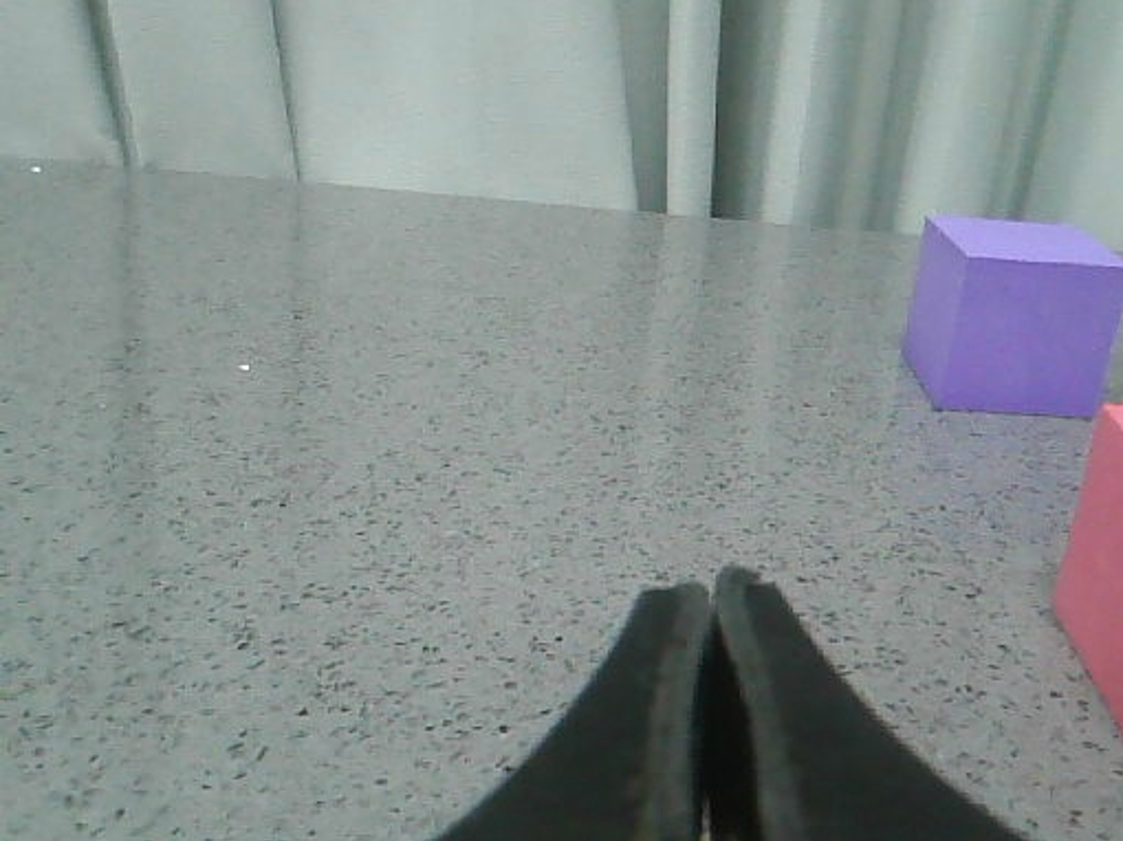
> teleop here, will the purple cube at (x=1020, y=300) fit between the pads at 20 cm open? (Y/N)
Y
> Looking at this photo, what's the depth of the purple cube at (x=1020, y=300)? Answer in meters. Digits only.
0.386
